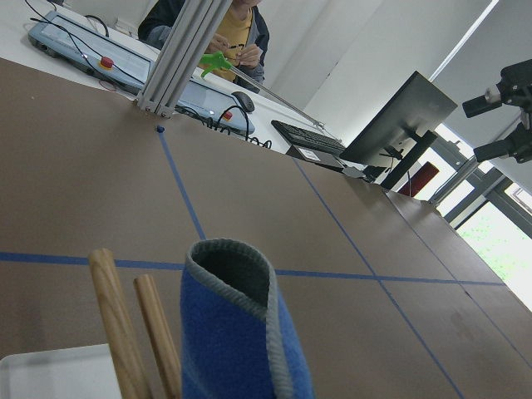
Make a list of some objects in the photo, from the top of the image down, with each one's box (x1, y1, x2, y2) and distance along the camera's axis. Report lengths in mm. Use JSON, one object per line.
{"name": "red emergency stop button", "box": [100, 57, 114, 70], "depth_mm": 940}
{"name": "black computer monitor", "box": [339, 71, 457, 167], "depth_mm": 1187}
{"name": "black computer mouse", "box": [232, 91, 255, 113], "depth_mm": 1421}
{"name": "black keyboard", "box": [271, 120, 345, 155], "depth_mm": 1454}
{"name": "wooden stick", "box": [89, 249, 153, 399], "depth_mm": 206}
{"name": "wooden stick", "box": [135, 274, 181, 399], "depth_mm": 253}
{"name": "white plastic tray", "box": [0, 344, 121, 399], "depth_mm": 322}

